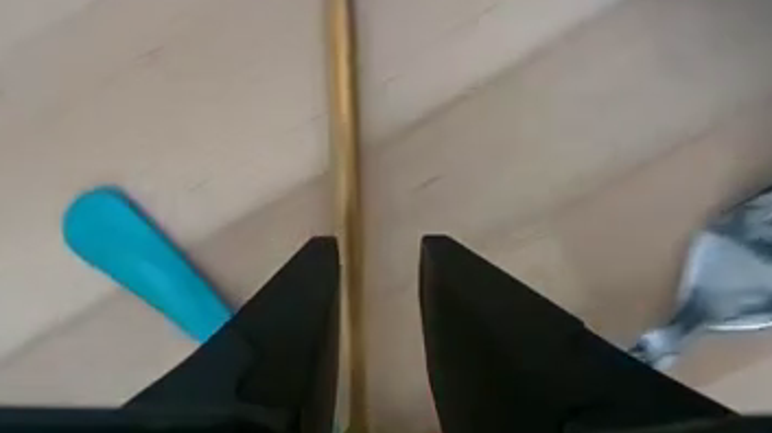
Operator: How far left or right of the fingertips is the gold utensil located at (340,68) (centimetres)? Use a full sentence.
Robot: Centering the tool tip on the gold utensil located at (340,68) calls for a sideways translation of 0.4 cm to the left.
Operator: What up/down adjustment of the end effector, in its own frame, centers it on the gold utensil located at (340,68) (centimetres)? Use a full sentence.
Robot: In the wrist view, the vertical jog that puts the tool tip in line with the gold utensil located at (340,68) is 1.6 cm up.
Operator: In the direction the gripper is pointing, how far off is the gold utensil located at (340,68) (centimetres)? Use a full sentence.
Robot: Counting only the direction the gripper points, the gold utensil located at (340,68) is ahead of the jaw tips by 6.0 cm.
